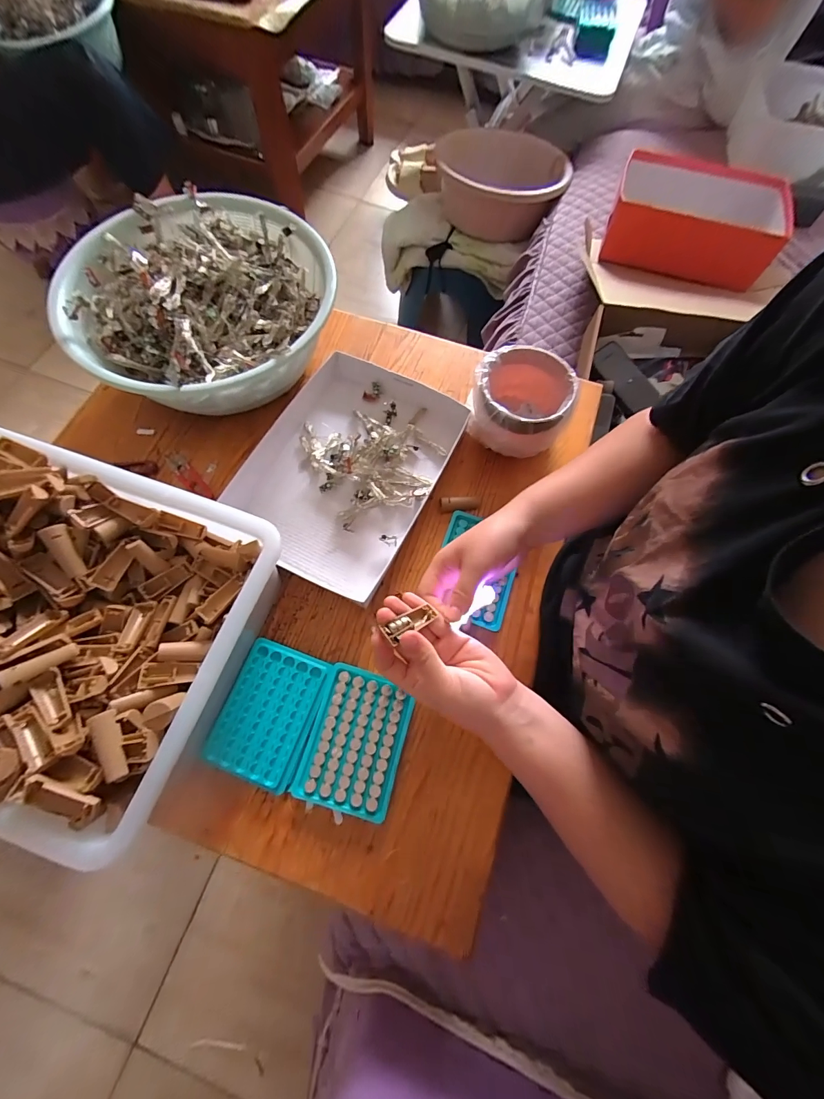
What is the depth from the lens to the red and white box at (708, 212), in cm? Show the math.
Edge pixels: (614, 202), (788, 242)
True size across the line of sight ≈ 34.4 cm
Size in the image = sqrt((788 - 614)^2 + (242 - 202)^2) = 179 px
Focal length ≈ 390 px
Distance = focal length * true size / size in the image = 390 * 34.4 / 179 = 74.9 cm
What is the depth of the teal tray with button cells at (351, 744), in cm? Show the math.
Edge pixels: (379, 676), (334, 812)
True size across the line of sight ≈ 14.8 cm
Size in the image = sqrt((379 - 334)^2 + (812 - 676)^2) = 143 px
Distance = focal length * true size / size in the image = 390 * 14.8 / 143 = 40.4 cm
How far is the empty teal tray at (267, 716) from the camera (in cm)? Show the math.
Edge pixels: (292, 649), (241, 779)
True size across the line of sight ≈ 14.7 cm
Size in the image = sqrt((292 - 241)^2 + (779 - 649)^2) = 140 px
Distance = focal length * true size / size in the image = 390 * 14.7 / 140 = 41.0 cm
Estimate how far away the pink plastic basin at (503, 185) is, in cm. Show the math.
Edge pixels: (437, 176), (572, 176)
True size across the line of sight ≈ 34.5 cm
Size in the image = 572 - 437 = 135 px
Distance = focal length * true size / size in the image = 390 * 34.5 / 135 = 99.7 cm
